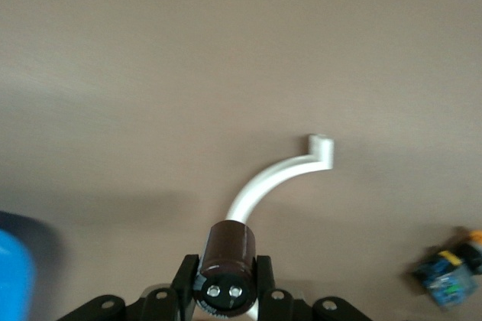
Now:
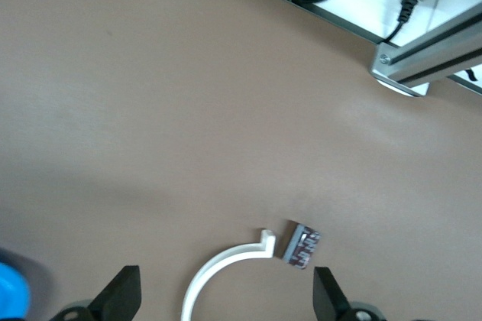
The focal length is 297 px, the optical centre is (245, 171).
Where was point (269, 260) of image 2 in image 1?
[329, 170]
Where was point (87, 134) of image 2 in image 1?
[60, 39]
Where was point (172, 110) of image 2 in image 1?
out of view
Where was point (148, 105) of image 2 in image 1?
out of view
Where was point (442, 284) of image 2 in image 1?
out of view
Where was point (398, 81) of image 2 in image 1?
out of view
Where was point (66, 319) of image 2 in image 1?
on the gripper
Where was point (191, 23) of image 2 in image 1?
out of view
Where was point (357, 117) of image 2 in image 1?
out of view
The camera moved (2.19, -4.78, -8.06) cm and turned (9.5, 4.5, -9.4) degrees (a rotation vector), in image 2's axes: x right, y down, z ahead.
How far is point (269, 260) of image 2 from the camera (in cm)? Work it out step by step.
Match in image 1: (329, 170)
Lens distortion: small
Corrected for the turn = (329, 170) rotated by (-9.5, -4.5, 9.4) degrees = (301, 231)
Shift in x = 301 - 269 = 32 px
Pixels from centre = 301 - 245 = 56 px
Depth = (focal length * move right - pixels from centre * move ahead) / shift = (297 * 2.19 - 56 * (-8.06)) / 32 = (650.43 - (-451.36)) / 32 = 1101.79 / 32 = 34.4 cm
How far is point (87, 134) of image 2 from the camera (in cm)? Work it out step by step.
Match in image 1: (60, 39)
Lens distortion: small
Corrected for the turn = (60, 39) rotated by (-9.5, -4.5, 9.4) degrees = (60, 60)
Shift in y = 60 - 134 = -74 px
Pixels from centre = 60 - 171 = -111 px
Depth = (focal length * move down - pixels from centre * move ahead) / shift = (297 * (-4.78) - (-111) * (-8.06)) / (-74) = (-1419.66 - 894.66) / (-74) = -2314.32 / (-74) = 31.3 cm
